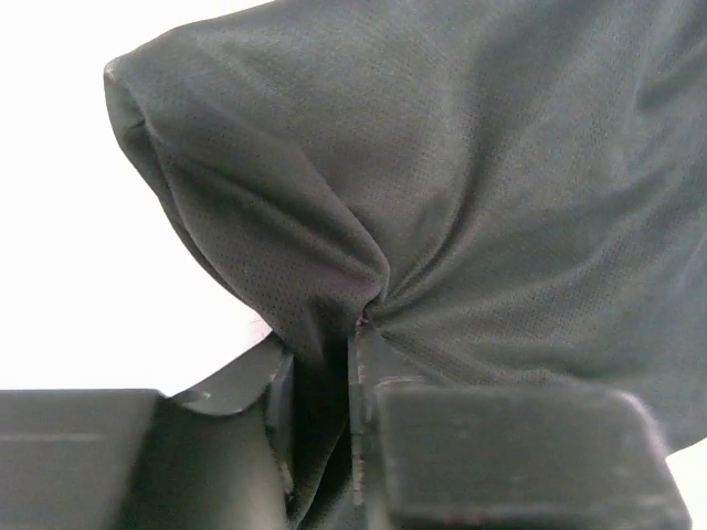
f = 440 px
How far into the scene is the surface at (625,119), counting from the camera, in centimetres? 15.6 cm
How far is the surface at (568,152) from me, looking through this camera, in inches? 5.9 in
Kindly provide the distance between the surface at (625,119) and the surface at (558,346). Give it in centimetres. 8.7 cm
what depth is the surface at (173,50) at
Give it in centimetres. 10.3 cm
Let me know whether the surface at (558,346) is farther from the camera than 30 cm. no
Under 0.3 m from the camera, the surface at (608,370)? yes
